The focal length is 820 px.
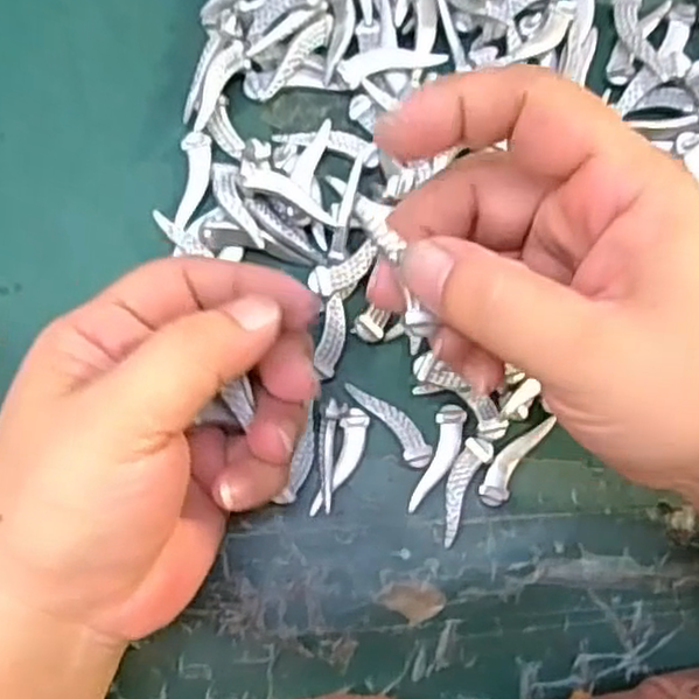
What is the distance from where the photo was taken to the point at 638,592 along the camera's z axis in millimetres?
272

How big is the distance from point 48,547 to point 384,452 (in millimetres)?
120

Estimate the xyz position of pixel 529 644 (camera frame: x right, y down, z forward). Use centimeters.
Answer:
(6.3, 10.3, 27.0)

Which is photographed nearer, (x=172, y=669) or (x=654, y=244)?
(x=654, y=244)

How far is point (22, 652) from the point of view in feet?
0.67

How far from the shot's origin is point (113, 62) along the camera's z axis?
1.039 ft

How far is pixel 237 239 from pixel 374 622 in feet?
0.46

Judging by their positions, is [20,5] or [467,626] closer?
[467,626]

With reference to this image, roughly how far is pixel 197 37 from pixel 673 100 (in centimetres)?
17.4

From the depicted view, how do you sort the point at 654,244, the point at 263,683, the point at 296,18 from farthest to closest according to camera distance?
1. the point at 296,18
2. the point at 263,683
3. the point at 654,244

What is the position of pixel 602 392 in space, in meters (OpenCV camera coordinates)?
(0.059, 0.010, 0.186)

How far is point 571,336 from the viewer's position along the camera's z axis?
0.19m

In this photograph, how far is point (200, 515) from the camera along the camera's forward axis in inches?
9.49

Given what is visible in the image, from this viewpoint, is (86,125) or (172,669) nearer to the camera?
(172,669)

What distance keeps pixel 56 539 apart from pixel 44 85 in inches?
7.26

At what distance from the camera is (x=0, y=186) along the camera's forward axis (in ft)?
1.01

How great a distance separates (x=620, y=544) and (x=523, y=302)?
0.13 meters

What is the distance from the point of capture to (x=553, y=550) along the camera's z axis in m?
0.27

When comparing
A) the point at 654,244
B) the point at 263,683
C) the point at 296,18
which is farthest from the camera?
the point at 296,18

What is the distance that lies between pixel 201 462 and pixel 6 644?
0.07 meters

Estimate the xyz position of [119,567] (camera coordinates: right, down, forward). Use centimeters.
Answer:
(-5.8, 5.6, 20.9)

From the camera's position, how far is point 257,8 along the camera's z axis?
30.7cm

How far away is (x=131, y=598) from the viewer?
0.22 m
